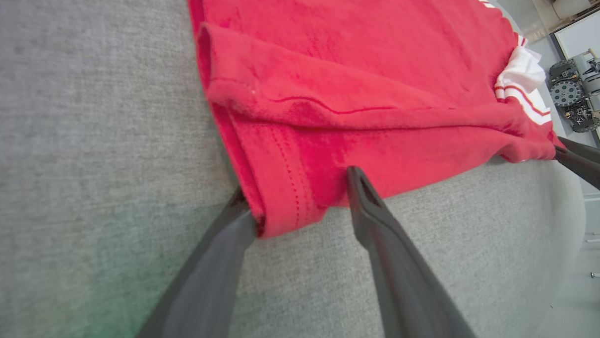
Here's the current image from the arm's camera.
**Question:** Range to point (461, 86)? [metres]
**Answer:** Its depth is about 0.192 metres.

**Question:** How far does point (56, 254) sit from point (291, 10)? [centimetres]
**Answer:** Looks like 13.3 centimetres.

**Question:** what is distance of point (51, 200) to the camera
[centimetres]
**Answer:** 6.4 centimetres from the camera.

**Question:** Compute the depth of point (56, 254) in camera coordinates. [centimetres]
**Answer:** Somewhere near 6.3 centimetres.

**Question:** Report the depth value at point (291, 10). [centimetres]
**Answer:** The camera is 11.9 centimetres from point (291, 10).

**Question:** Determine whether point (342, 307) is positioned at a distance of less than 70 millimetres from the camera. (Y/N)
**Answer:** N

